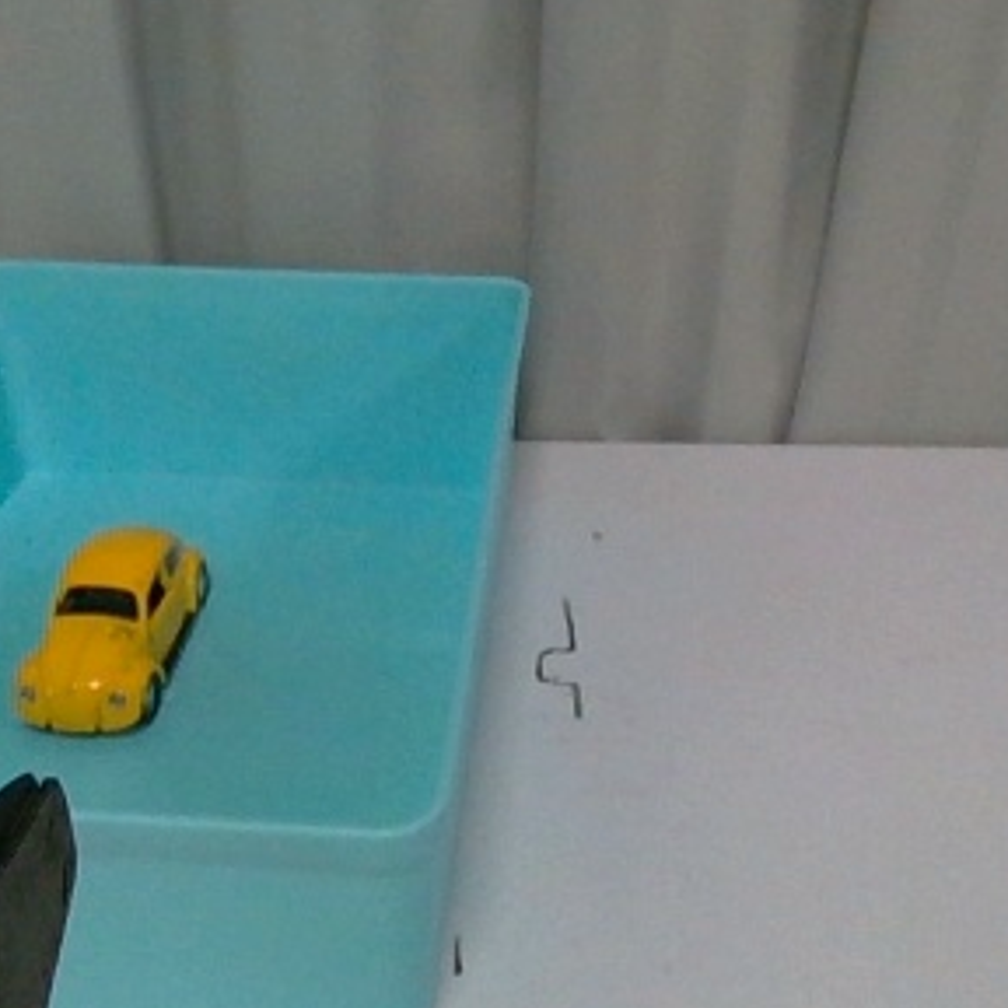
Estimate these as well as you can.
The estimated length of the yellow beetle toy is 7.8cm.
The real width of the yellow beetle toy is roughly 4.0cm.
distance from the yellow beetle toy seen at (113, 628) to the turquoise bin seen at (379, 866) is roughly 19.0cm
